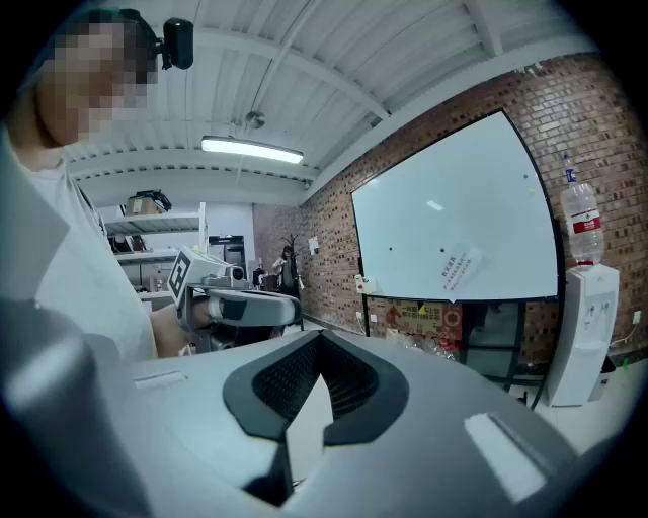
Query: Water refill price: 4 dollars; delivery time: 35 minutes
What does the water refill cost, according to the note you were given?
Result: 4 dollars
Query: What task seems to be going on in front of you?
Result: A person wearing a head-mounted device seems to be using a hand-held gripper at a table.
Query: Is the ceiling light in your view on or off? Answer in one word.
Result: On
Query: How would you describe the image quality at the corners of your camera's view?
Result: The corners are dark and black because of the wide fisheye lens.
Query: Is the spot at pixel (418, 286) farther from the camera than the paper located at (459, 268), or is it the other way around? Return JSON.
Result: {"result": "spot at pixel (418, 286)"}
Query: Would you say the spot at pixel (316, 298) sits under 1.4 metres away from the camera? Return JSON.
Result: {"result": false}
